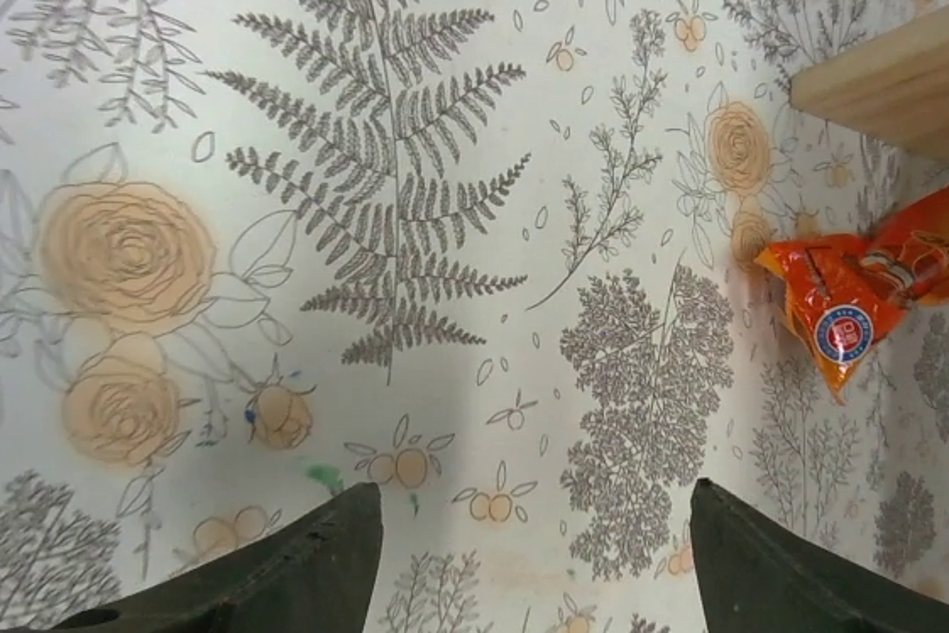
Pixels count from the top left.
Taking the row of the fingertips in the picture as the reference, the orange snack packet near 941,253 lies above it.
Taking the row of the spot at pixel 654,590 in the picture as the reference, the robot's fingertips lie above it.
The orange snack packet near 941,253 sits 26.4 cm from the gripper's fingertips.
